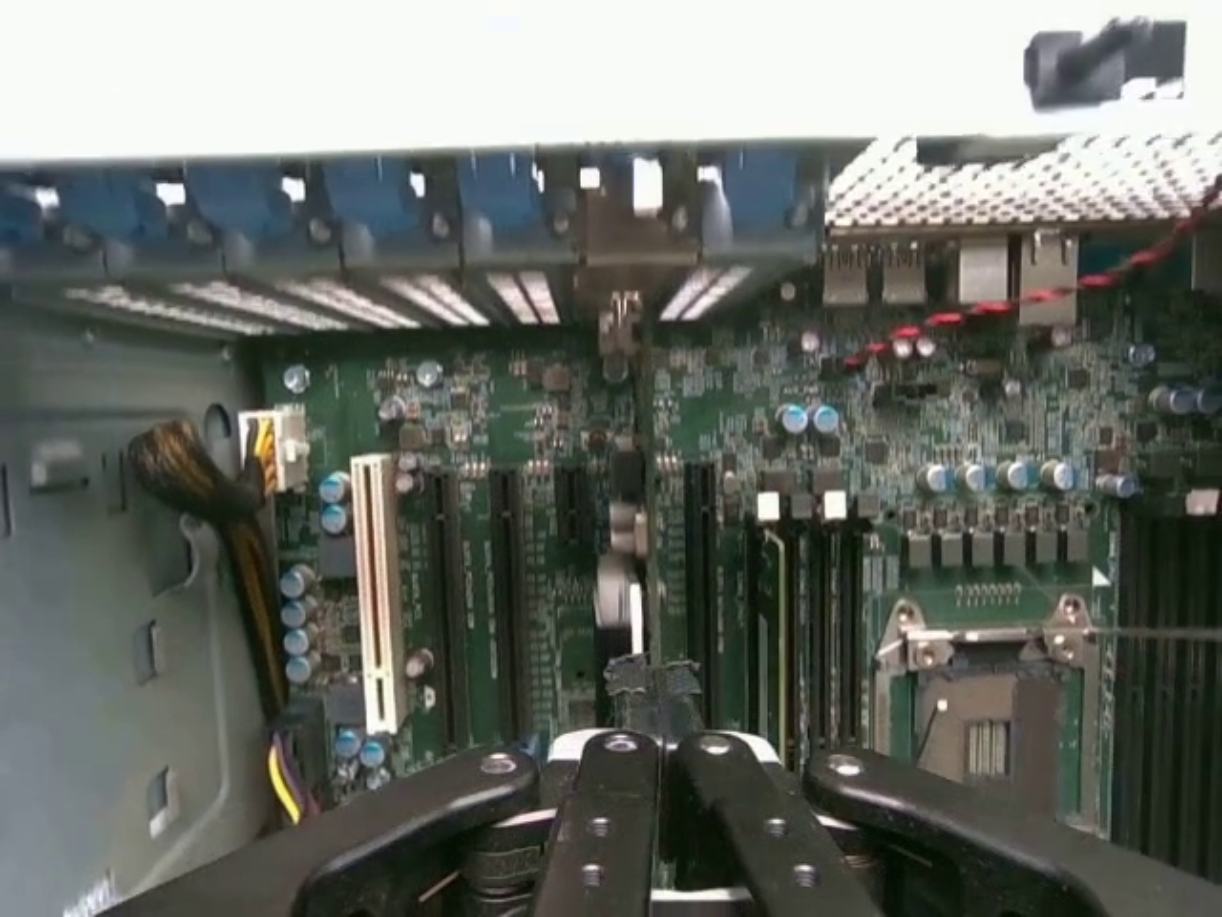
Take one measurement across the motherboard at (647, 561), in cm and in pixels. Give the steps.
Real size ≈ 27.2 cm
Endpoints: (284, 573), (1120, 546)
Size in the image = √((1120 - 284)² + (573 - 546)²) = 836 px
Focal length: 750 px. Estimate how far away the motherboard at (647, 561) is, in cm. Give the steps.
Distance from the camera = focal length × real size / size in the image = 750 × 27.2 / 836 = 24.4 cm
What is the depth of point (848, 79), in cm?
8.7
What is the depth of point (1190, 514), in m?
0.244
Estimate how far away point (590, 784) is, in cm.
9.8
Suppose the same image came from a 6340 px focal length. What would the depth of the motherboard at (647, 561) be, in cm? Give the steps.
Distance from the camera = focal length × real size / size in the image = 6340 × 27.2 / 836 = 206.3 cm
